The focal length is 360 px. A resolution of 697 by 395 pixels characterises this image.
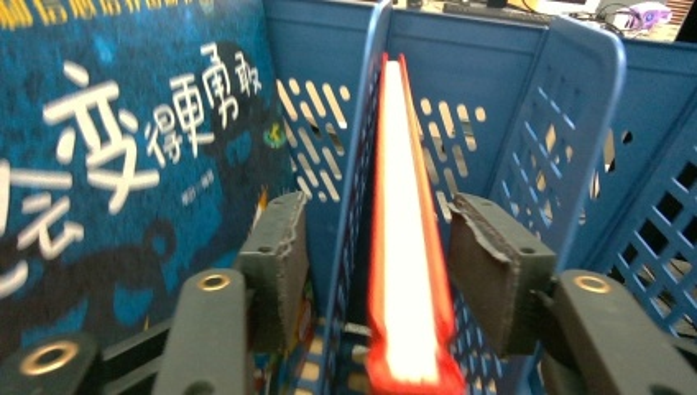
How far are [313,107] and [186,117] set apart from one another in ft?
0.334

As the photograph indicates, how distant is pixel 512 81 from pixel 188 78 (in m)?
0.164

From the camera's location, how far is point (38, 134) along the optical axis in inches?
3.36

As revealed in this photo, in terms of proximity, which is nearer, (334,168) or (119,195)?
(119,195)

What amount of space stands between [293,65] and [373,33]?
102mm

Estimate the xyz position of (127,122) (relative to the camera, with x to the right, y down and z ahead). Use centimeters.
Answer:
(-6.8, -2.3, 10.9)

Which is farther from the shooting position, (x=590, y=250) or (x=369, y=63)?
(x=590, y=250)

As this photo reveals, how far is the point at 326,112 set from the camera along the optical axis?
0.226 m

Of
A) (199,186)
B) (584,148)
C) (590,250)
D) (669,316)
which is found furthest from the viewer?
(590,250)

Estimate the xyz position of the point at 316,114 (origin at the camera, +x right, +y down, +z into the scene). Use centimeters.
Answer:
(-2.0, -5.3, 22.7)

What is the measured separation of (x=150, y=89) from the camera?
4.64 inches

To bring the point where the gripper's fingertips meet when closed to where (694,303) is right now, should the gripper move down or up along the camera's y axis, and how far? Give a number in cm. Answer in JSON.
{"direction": "down", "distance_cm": 4.3}

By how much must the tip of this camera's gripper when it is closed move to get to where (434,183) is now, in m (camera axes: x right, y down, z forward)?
(0.050, -0.016, 0.128)

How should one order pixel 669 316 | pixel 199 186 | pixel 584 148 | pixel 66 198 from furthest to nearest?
pixel 669 316
pixel 199 186
pixel 584 148
pixel 66 198

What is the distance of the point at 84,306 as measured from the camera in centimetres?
9.9

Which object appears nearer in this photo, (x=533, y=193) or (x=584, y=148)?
(x=584, y=148)

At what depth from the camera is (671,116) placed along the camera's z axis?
189 mm

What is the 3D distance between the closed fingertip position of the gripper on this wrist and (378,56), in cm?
7.8

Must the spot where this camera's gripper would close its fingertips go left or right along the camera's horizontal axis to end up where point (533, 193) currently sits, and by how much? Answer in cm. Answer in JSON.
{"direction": "right", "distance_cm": 7.7}

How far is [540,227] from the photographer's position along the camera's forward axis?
5.95 inches

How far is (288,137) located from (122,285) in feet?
0.489

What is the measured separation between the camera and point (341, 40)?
7.92 inches

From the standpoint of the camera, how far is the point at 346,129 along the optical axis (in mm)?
229

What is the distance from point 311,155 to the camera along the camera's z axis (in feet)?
0.800

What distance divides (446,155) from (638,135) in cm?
10.4

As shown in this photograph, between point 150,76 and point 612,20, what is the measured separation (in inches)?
66.46

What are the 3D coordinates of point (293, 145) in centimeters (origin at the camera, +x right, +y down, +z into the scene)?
(-3.7, -3.5, 24.2)
